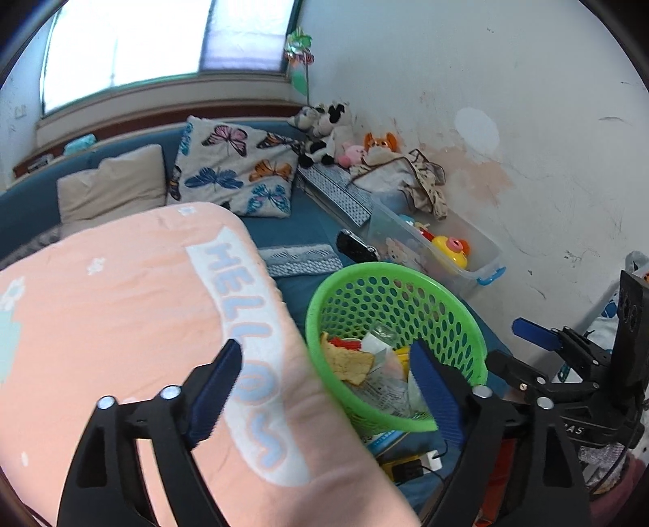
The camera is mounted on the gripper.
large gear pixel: not in the image
